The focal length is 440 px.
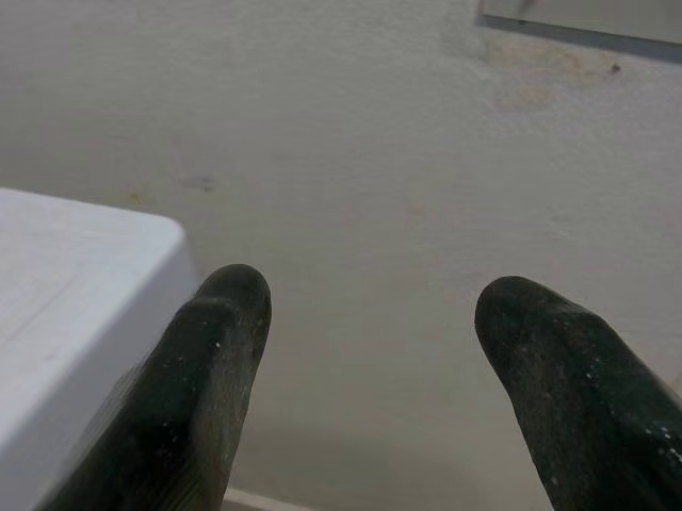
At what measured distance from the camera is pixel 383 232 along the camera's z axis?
1.264 feet

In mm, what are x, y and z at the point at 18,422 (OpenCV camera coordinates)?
(-138, 70, 182)

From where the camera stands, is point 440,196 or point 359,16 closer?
point 359,16

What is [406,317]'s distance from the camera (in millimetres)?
437

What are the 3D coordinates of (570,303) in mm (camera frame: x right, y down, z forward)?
(42, 9, 81)

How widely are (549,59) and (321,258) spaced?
243 millimetres

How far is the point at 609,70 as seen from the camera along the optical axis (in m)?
0.280

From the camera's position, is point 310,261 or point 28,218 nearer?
point 28,218

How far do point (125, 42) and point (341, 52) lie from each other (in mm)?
170

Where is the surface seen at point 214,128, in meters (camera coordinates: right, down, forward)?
(-0.108, -0.106, 0.358)

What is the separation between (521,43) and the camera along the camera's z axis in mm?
280

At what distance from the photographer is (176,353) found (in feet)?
0.213

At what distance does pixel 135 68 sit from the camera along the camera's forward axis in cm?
34.1

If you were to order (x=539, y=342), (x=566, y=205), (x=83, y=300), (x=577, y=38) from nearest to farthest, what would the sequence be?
(x=539, y=342), (x=83, y=300), (x=577, y=38), (x=566, y=205)

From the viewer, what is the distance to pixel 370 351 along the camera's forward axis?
475mm

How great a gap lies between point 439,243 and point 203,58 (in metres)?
0.242

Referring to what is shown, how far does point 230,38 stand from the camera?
0.315 meters

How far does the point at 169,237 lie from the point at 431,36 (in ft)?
0.719

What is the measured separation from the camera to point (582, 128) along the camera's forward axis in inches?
11.94

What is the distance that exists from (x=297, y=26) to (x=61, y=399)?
0.267m

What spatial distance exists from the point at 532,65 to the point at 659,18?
0.231 feet

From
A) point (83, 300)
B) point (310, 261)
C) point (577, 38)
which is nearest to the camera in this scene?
point (83, 300)

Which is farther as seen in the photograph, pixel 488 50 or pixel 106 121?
pixel 106 121
